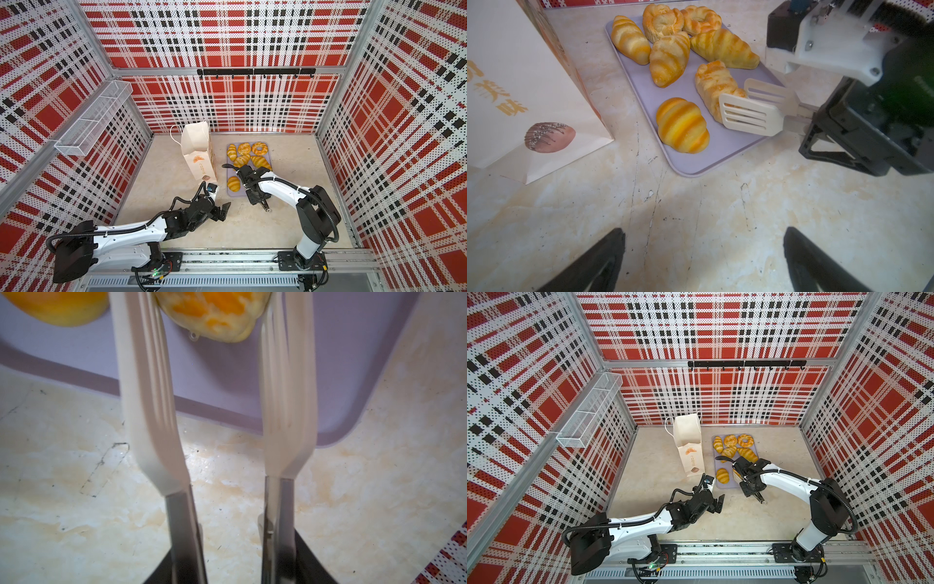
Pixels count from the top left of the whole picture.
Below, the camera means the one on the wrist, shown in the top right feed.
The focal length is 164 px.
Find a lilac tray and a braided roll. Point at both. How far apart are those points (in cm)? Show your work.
Lilac tray: pixel (725, 147), depth ~ 25.7 cm
Braided roll: pixel (713, 83), depth ~ 25.9 cm
Difference across the image ~ 9.5 cm
Depth difference = 25.9 - 25.7 = 0.2 cm
Distance = sqrt(difference across the image**2 + depth difference**2) = sqrt(9.5**2 + 0.2**2) = 9.5 cm
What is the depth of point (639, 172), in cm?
22.2
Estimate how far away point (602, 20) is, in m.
0.373
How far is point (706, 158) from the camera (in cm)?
24.3
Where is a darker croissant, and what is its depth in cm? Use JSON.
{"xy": [681, 124], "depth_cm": 21.5}
